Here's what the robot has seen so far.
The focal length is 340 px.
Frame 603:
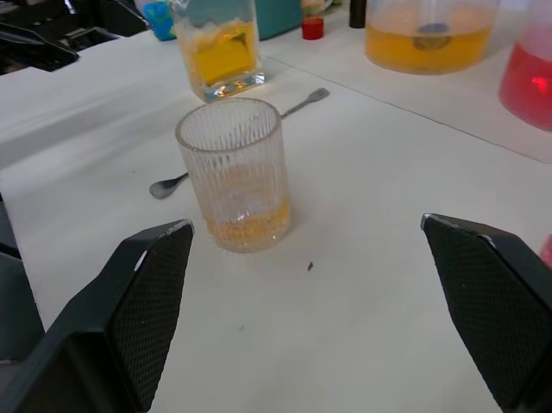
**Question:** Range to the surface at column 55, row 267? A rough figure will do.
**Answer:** 257 mm

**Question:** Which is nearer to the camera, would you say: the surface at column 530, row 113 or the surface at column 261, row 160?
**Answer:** the surface at column 261, row 160

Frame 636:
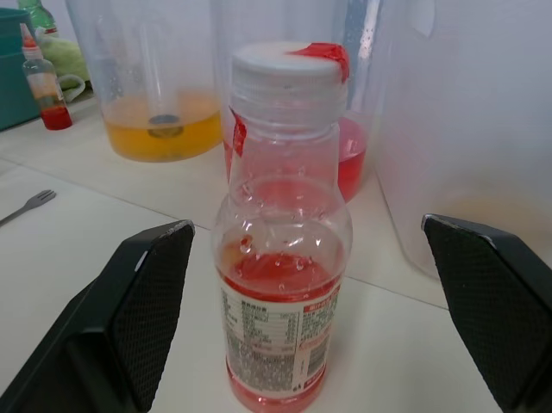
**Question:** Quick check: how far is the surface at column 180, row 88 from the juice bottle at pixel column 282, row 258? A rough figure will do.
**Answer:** 348 mm

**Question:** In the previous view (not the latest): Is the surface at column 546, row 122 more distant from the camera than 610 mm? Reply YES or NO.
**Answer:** NO

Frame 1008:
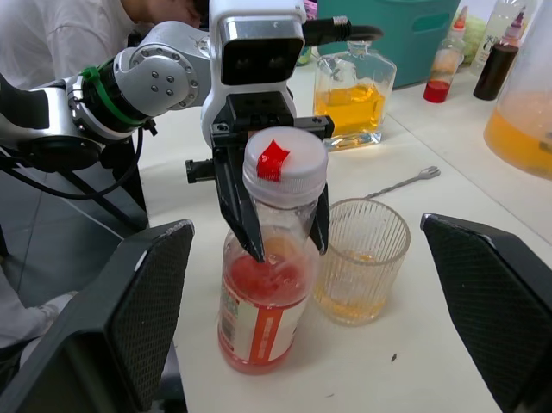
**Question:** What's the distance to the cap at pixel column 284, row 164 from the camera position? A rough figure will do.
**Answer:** 140 mm

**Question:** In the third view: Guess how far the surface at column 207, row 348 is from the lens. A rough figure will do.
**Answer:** 278 mm

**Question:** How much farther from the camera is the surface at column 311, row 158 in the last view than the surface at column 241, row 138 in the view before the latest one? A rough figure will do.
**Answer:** 32 mm

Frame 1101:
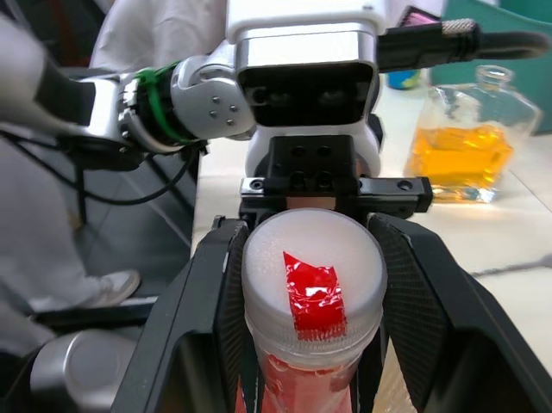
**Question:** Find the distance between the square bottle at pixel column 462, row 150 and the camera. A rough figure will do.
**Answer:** 340 mm

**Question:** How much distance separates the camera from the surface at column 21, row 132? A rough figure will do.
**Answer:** 250 mm

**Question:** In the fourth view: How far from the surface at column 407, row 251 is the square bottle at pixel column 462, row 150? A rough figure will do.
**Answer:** 318 mm

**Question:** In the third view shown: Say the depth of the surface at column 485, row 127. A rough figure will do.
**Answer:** 516 mm

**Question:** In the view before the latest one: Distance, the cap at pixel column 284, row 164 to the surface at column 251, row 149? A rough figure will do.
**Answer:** 17 mm

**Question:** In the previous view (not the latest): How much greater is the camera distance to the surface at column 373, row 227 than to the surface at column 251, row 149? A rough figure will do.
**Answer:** 138 mm

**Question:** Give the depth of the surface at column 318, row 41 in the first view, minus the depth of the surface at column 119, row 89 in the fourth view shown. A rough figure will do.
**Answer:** 314 mm

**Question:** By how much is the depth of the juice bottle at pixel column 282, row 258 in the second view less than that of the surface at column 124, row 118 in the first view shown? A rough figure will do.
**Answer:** 299 mm

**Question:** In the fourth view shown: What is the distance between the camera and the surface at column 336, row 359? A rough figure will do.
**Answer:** 78 mm

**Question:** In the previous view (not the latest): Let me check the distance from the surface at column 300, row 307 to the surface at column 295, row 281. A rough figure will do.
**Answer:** 27 mm

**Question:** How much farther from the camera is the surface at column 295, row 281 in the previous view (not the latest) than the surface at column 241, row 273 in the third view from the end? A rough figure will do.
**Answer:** 53 mm

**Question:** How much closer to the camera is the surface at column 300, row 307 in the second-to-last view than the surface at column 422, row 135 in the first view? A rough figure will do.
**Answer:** 139 mm

